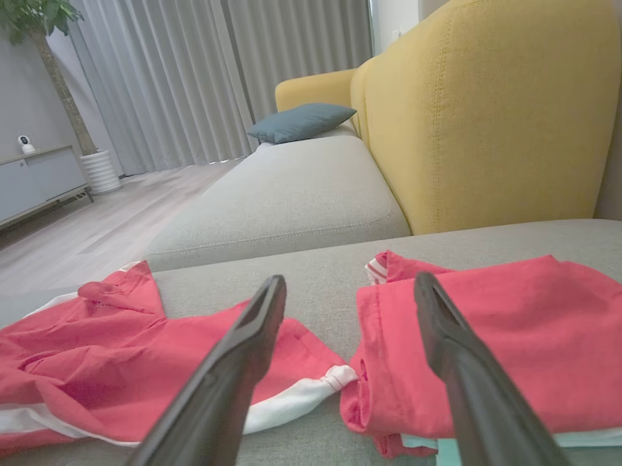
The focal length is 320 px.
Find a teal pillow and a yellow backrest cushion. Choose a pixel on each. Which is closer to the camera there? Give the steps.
Teal pillow: at (297, 123), depth ≈ 158.0 cm
Yellow backrest cushion: at (490, 89), depth ≈ 44.5 cm
Compare the depths: 44.5 < 158.0
Answer: yellow backrest cushion
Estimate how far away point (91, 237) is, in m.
1.859
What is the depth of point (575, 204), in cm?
53.0
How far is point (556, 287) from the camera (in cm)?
22.1
